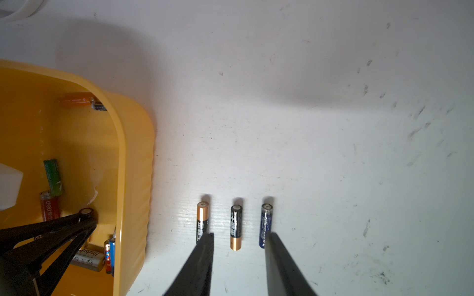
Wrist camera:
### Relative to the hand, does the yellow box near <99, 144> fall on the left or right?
left

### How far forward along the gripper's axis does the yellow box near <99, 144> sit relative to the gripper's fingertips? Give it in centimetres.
11.4 centimetres

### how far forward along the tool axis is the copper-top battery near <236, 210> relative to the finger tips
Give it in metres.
0.077 metres

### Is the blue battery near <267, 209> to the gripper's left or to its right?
right

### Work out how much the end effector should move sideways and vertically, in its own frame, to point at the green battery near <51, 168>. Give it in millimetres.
left 223 millimetres; down 22 millimetres

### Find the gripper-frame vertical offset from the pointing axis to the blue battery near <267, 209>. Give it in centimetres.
down 5.4 centimetres

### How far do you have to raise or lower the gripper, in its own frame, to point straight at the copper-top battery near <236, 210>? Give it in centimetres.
down 5.7 centimetres

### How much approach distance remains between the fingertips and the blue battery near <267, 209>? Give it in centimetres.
7.6 centimetres

